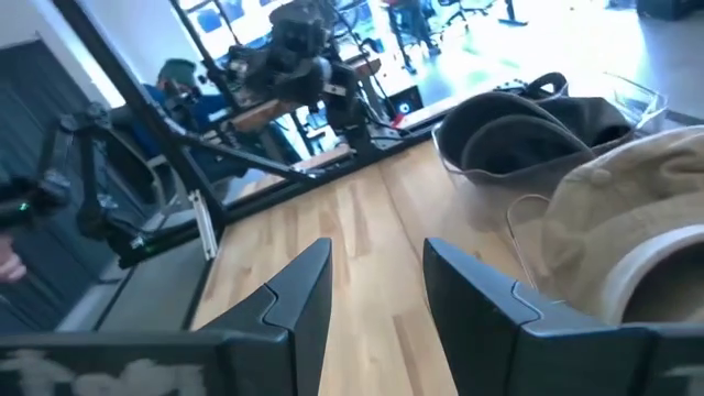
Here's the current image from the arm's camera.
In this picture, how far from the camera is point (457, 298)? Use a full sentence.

Point (457, 298) sits 3.2 inches from the camera.

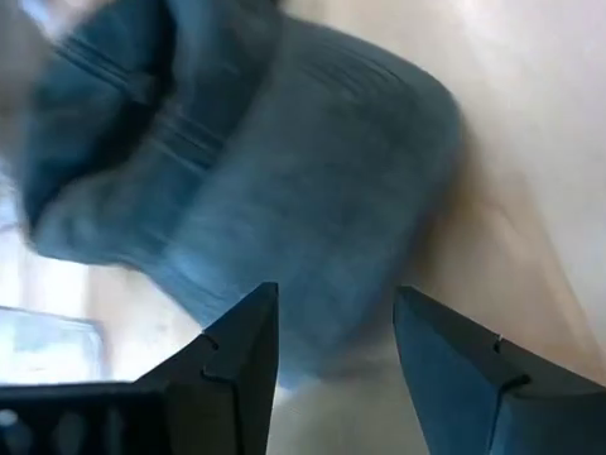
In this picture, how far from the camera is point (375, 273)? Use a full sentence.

Point (375, 273) sits 5.5 inches from the camera.

